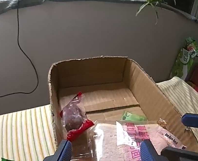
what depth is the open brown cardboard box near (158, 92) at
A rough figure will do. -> 10 inches
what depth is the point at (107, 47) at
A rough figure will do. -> 24 inches
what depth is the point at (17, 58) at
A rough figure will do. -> 19 inches
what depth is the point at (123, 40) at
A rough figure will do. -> 25 inches
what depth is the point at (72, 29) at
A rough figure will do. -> 20 inches
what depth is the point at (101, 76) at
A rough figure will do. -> 13 inches
